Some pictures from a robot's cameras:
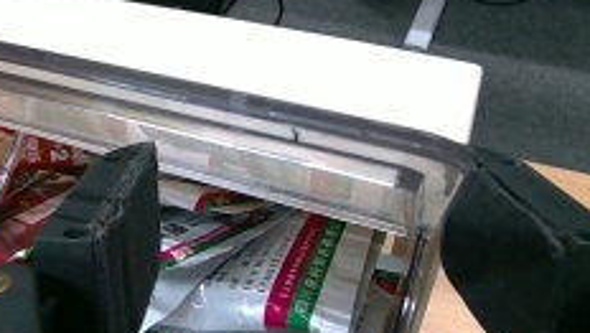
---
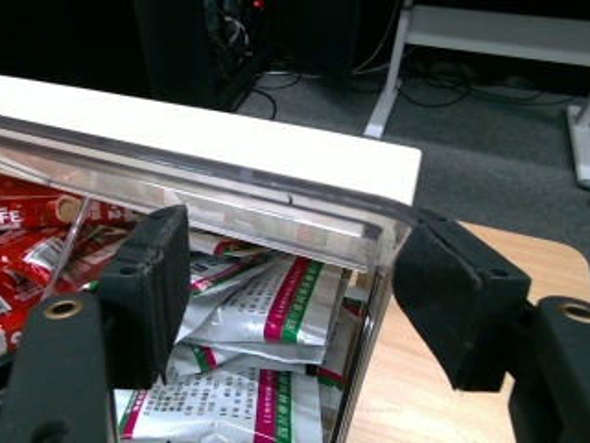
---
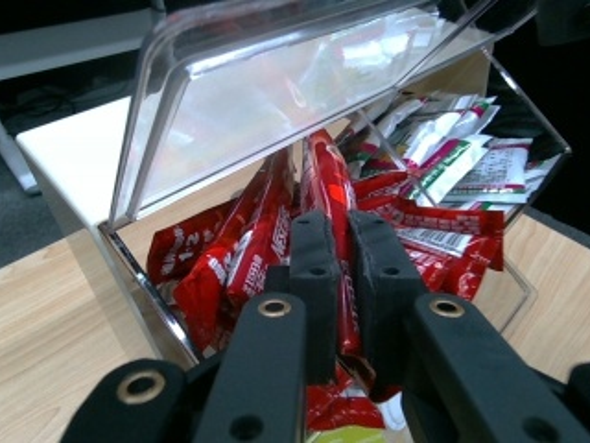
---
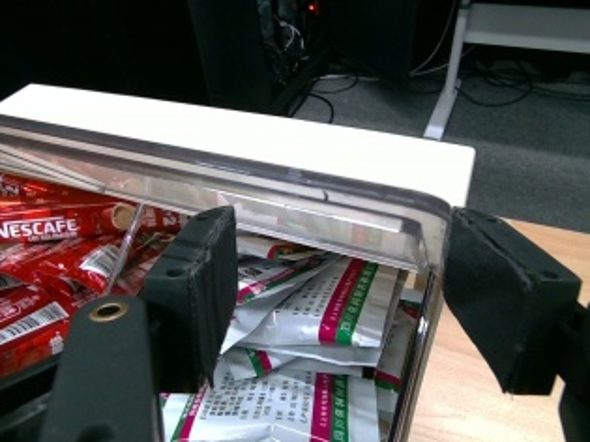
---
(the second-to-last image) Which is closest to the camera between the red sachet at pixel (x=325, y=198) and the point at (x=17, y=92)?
The red sachet at pixel (x=325, y=198) is in front.
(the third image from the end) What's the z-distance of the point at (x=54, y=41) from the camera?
Roughly 109.5cm from the viewpoint.
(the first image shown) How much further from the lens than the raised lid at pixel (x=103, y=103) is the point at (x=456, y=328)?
The point at (x=456, y=328) sits 25.0cm further back.
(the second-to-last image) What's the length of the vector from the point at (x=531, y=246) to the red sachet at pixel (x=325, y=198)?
It comes to 44.3cm.
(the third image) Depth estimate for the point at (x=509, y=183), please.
Somewhere near 21.9cm.
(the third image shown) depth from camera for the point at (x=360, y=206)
About 17.1cm.
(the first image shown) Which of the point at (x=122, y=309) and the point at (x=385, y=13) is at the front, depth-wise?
It looks like the point at (x=122, y=309) is nearer.
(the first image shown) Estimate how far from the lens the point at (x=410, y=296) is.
14.0cm.
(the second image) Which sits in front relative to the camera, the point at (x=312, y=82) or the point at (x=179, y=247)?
The point at (x=179, y=247) sits closer.
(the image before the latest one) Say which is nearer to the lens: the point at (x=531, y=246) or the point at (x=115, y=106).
the point at (x=115, y=106)
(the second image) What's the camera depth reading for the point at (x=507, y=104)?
Maybe 182.2cm.
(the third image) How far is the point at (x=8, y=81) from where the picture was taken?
178.1cm, roughly.
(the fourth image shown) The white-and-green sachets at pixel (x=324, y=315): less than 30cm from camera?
Yes.
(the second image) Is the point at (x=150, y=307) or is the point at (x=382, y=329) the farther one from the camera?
the point at (x=382, y=329)
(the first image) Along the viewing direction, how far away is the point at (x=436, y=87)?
16.5cm or so.
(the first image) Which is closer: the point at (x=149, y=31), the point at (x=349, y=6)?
It looks like the point at (x=149, y=31) is nearer.
